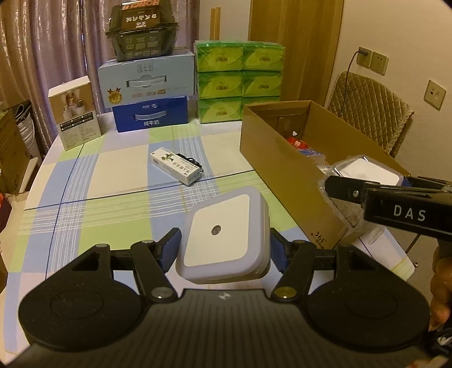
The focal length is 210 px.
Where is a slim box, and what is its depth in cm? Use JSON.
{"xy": [175, 168], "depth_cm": 43.6}
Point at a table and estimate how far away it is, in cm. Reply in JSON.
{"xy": [85, 181], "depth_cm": 42.5}
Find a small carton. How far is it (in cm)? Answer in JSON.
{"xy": [74, 112], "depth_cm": 46.2}
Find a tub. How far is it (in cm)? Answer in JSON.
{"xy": [143, 31], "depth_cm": 41.0}
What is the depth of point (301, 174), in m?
0.325
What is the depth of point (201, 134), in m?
0.593
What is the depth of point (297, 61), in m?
0.803
